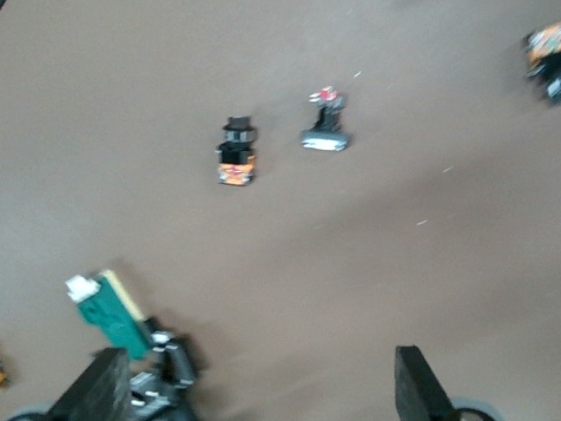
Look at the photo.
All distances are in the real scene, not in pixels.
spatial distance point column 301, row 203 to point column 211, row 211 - 113 mm
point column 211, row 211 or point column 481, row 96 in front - Point column 481, row 96
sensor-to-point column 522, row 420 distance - 570 mm
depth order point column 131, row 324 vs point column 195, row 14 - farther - Point column 131, row 324
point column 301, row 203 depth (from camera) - 545 mm
